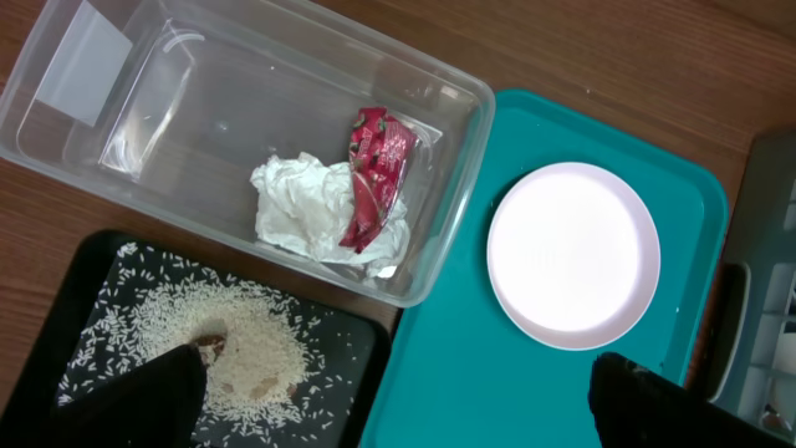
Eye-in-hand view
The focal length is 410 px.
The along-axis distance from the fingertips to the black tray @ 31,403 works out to 6 inches.
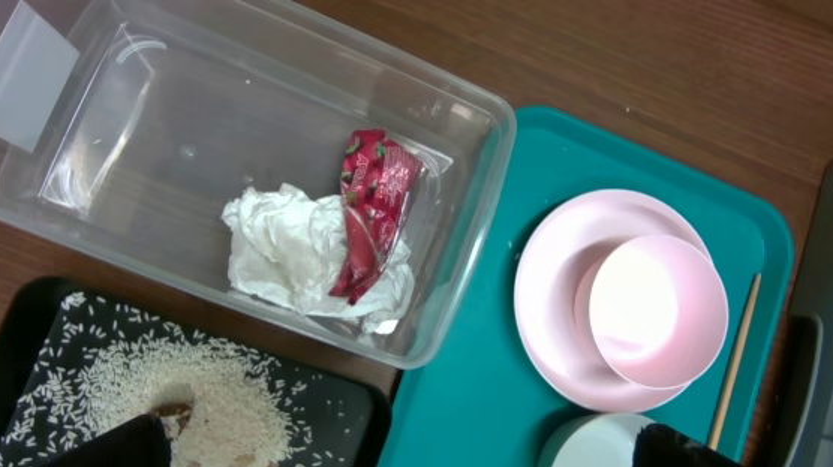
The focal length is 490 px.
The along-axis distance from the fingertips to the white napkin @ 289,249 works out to 9 inches.
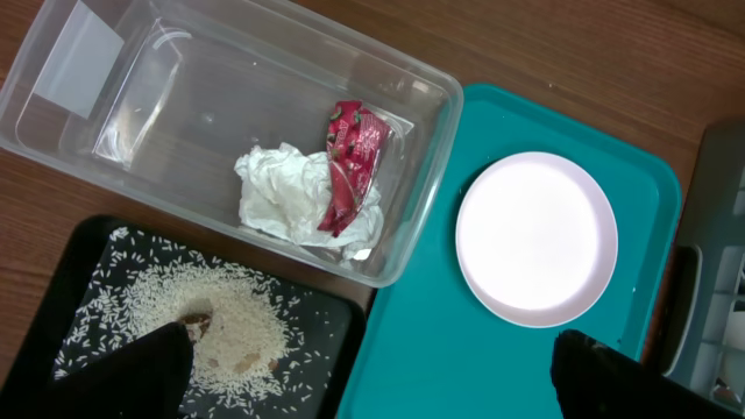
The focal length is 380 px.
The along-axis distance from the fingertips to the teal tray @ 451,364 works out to 8 inches.
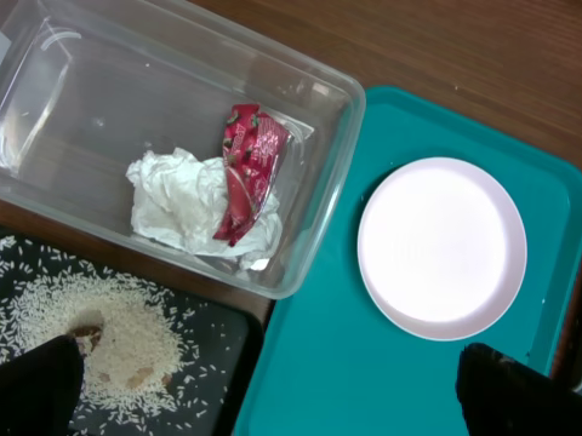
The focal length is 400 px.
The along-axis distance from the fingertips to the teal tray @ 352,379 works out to 8 inches.
